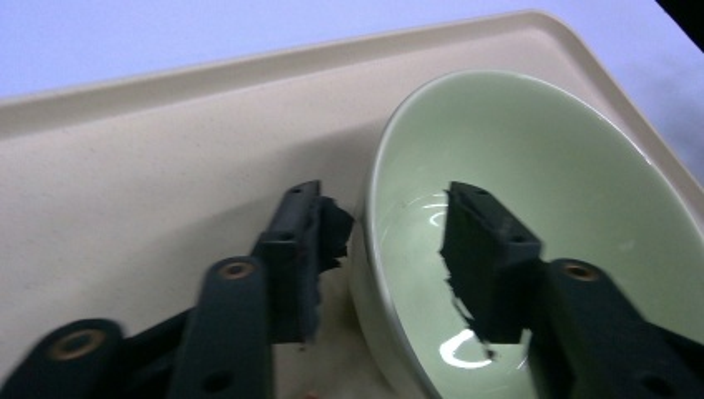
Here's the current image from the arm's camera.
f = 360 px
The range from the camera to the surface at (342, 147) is 163mm.
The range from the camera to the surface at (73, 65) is 140mm.
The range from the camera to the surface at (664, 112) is 286mm.
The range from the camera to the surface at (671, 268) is 111mm.
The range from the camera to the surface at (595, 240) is 138mm.
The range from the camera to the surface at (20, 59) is 134mm.
